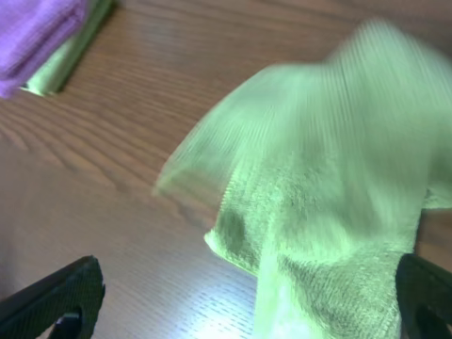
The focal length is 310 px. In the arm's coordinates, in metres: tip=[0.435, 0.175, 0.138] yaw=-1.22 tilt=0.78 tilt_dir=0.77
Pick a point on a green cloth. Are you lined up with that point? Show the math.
Green cloth: at (46, 81)
Where the gripper would land if lowered straight down: (315, 266)
Error right in the picture ≈ -0.295 m
Error up in the picture ≈ 0.200 m
Picture right, in the arm's axes = (cos(yaw), sin(yaw)) = (cos(-1.22), sin(-1.22)) = (0.344, -0.939)
Picture up, in the arm's axes = (-sin(yaw), cos(yaw)) = (0.939, 0.344)
Move = error right · picture right + error up · picture up = -0.295 · (0.344, -0.939) + 0.200 · (0.939, 0.344) = (0.086, 0.346) m
Target = tip + move = (0.435, 0.175) + (0.086, 0.346) = (0.521, 0.521) m
Length of the move = √(0.086² + 0.346²) = 0.357 m
Lined up (within 0.02 m)? 0.357 ≥ 0.02, so no
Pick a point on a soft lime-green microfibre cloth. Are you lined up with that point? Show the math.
Soft lime-green microfibre cloth: at (364, 137)
Where the gripper would land if lowered straight down: (315, 266)
Error right in the picture ≈ 0.041 m
Error up in the picture ≈ 0.091 m
Picture right, in the arm's axes = (cos(yaw), sin(yaw)) = (cos(-1.22), sin(-1.22)) = (0.344, -0.939)
Picture up, in the arm's axes = (-sin(yaw), cos(yaw)) = (0.939, 0.344)
Move = error right · picture right + error up · picture up = 0.041 · (0.344, -0.939) + 0.091 · (0.939, 0.344) = (0.100, -0.007) m
Target = tip + move = (0.435, 0.175) + (0.100, -0.007) = (0.535, 0.168) m
Length of the move = √(0.100² + (-0.007)²) = 0.100 m
Lined up (within 0.02 m)? 0.100 ≥ 0.02, so no
